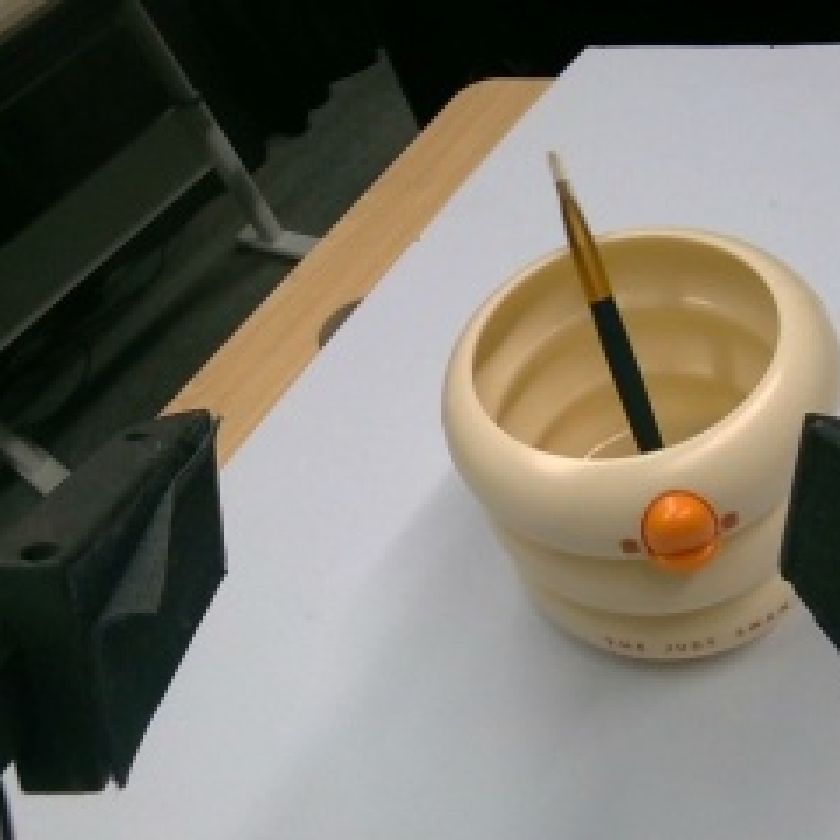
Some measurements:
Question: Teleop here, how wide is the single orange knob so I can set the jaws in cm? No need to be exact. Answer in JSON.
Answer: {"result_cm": 2}

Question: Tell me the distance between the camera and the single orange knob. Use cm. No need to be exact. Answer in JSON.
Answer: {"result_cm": 17}

